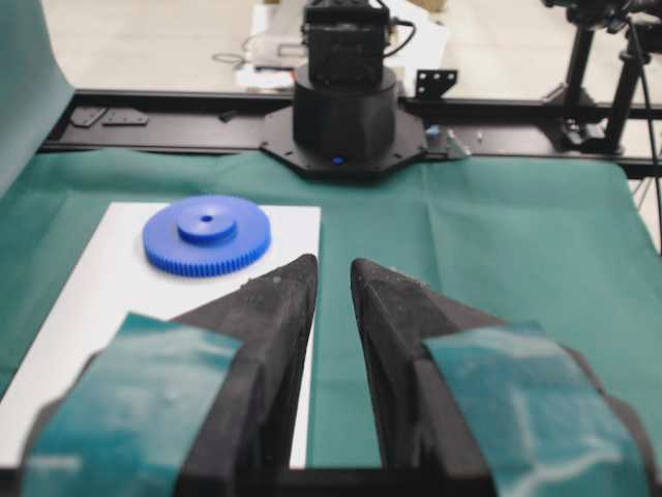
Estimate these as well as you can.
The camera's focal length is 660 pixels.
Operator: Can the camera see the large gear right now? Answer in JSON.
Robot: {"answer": true}
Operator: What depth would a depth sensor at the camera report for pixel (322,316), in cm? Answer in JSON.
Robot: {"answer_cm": 61.3}
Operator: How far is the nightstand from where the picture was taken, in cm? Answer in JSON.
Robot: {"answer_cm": null}
